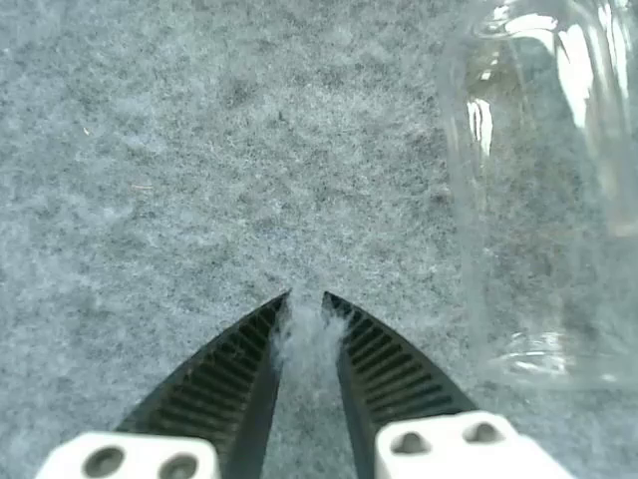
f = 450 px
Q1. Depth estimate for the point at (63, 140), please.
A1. 148 mm.

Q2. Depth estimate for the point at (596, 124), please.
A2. 138 mm.

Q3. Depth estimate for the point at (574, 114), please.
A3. 138 mm.

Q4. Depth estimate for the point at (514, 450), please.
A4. 73 mm.

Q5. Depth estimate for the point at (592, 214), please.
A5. 135 mm.

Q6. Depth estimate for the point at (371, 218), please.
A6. 139 mm.

